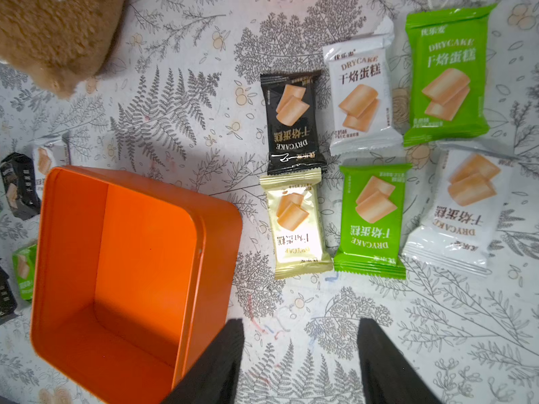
Q1. In your own frame, how far and which ways do you need to move to touch the black packet at (293, 140)?
A1. 0.7 cm left, 4.6 cm up and 12.5 cm forward

Q2. In your own frame, how far and which ways do you need to move to touch the glossy cream packet at (291, 190)?
A2. 0.9 cm left, 1.3 cm up and 10.7 cm forward

Q3. In your own frame, how far and which ways do you need to move to touch the green packet at (448, 34)?
A3. 9.9 cm right, 11.4 cm up and 12.3 cm forward

Q4. Which way is the orange storage box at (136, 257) from the fingertips, left or right, and how far?
A4. 19.0 cm left

